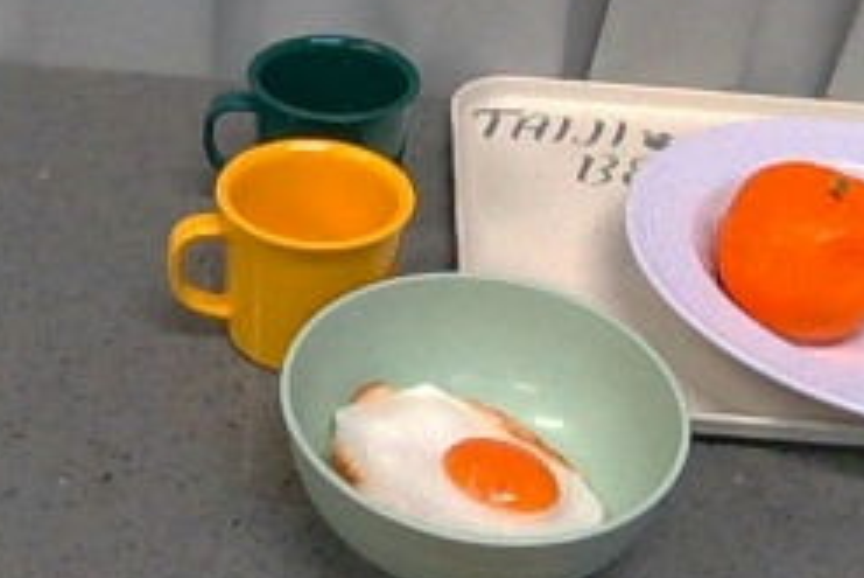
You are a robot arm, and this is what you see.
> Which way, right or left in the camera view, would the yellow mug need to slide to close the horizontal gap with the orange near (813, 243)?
right
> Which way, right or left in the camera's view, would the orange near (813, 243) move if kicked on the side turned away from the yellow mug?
left
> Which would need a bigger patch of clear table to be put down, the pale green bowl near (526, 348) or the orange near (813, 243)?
the pale green bowl
